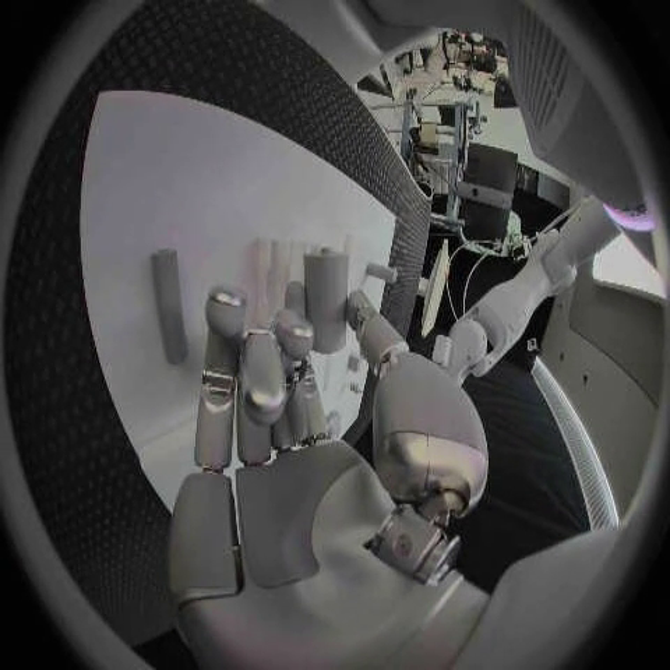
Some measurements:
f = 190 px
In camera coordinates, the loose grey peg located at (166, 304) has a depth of 7.5 centimeters.
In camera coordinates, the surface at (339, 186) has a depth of 17.1 centimeters.
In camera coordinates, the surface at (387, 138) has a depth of 22.0 centimeters.
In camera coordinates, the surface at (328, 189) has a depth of 16.1 centimeters.
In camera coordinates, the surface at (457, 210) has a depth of 91.5 centimeters.
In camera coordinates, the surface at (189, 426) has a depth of 11.0 centimeters.
